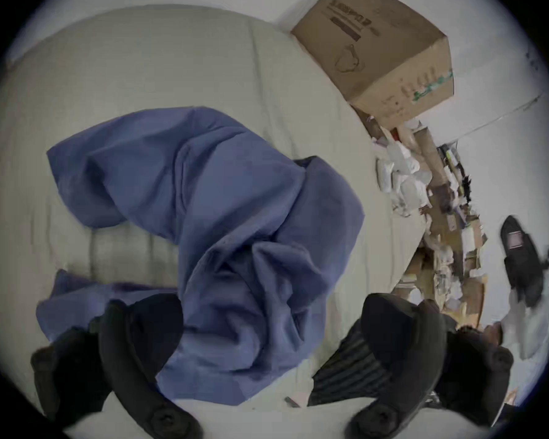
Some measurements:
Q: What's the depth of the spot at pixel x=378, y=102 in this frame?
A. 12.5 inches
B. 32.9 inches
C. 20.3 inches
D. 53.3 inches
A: C
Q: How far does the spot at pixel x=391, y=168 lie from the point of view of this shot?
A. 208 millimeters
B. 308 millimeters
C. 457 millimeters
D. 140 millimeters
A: C
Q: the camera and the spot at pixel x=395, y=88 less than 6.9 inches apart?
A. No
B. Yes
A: A
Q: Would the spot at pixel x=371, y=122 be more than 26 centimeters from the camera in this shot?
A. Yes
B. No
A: A
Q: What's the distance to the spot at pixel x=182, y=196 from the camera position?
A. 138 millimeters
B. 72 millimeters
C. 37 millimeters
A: A
